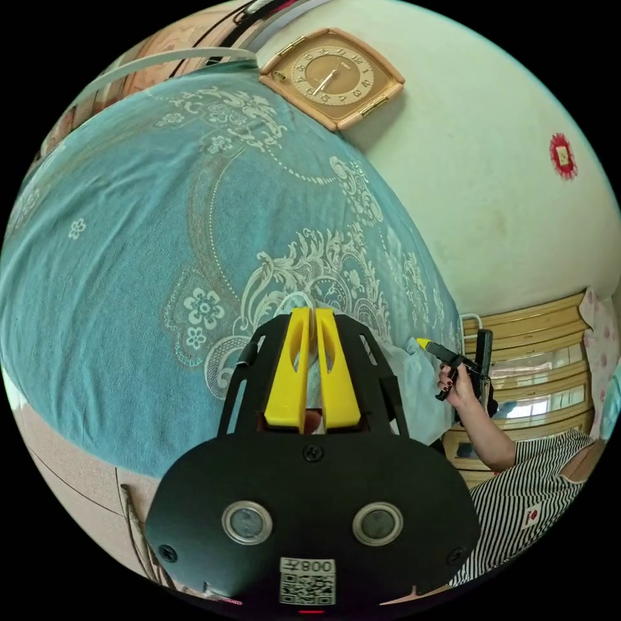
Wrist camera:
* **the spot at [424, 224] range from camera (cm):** 99.3
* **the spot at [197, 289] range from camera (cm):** 20.0
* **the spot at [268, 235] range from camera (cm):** 28.5
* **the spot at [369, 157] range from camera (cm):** 71.3
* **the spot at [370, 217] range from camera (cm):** 55.8
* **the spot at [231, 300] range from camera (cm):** 22.9
